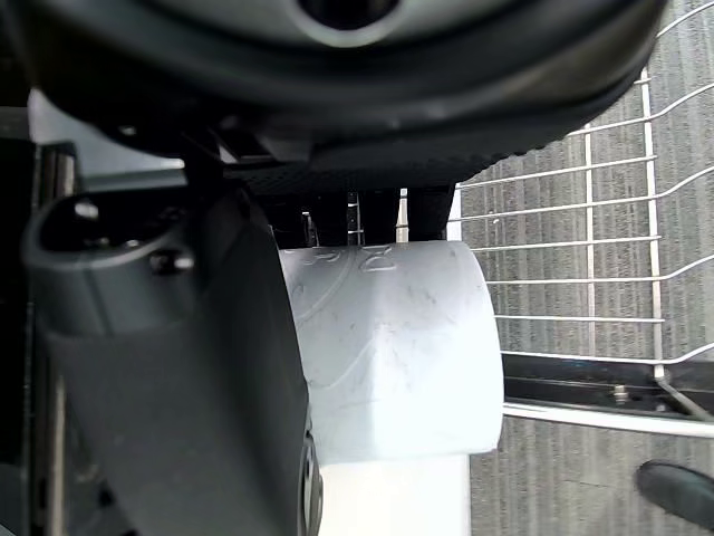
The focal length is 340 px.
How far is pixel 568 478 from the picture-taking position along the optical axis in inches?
22.30

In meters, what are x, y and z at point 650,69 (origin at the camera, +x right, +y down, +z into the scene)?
(0.469, -0.335, 0.537)

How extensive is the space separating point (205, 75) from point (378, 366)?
69 mm

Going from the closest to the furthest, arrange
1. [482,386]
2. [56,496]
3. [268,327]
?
[268,327], [482,386], [56,496]

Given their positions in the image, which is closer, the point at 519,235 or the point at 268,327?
the point at 268,327

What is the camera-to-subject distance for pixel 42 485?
4.22 inches

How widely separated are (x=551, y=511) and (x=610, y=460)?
0.14m

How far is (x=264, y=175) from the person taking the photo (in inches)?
2.96

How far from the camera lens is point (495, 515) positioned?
2.054 feet

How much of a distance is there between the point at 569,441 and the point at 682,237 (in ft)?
1.23

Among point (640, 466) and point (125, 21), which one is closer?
point (125, 21)

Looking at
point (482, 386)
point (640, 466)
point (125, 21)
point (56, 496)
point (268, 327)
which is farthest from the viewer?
point (640, 466)

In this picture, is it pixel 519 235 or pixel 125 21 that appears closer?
pixel 125 21

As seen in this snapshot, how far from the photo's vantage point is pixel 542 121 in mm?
50

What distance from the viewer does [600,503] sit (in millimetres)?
544

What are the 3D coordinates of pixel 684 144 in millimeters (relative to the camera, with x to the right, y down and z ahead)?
(504, -205, 518)

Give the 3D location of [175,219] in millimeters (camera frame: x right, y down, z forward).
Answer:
(-25, -7, 45)

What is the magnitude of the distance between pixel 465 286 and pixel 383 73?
0.07m

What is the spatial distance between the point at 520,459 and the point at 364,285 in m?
0.67

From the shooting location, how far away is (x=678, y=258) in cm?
51.9

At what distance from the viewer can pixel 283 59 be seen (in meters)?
0.04

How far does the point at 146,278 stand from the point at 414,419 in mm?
71

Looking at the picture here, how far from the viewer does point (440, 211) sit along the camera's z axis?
0.12m
